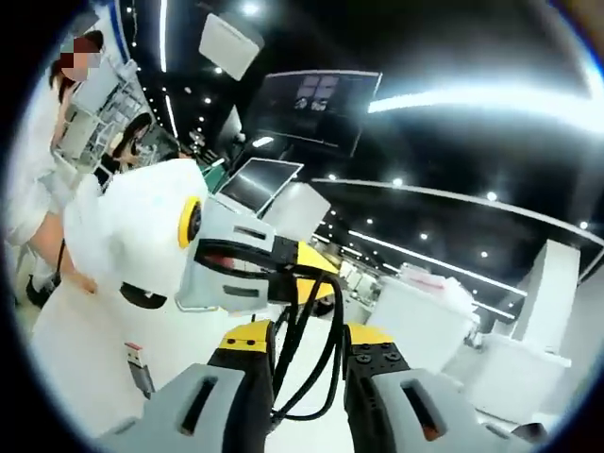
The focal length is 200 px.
By my estimate, the spot at pixel column 444, row 81 is four feet from the camera.
The camera's distance to the spot at pixel column 374, row 322 comes out to two feet.
A string stretched from the spot at pixel column 444, row 81 to the spot at pixel column 408, row 175 would measure six feet.
The nearer to the camera, of the spot at pixel column 438, row 86 and the spot at pixel column 389, row 161, is the spot at pixel column 438, row 86.
The estimated depth of the spot at pixel column 427, row 196 from the camera is eleven feet.
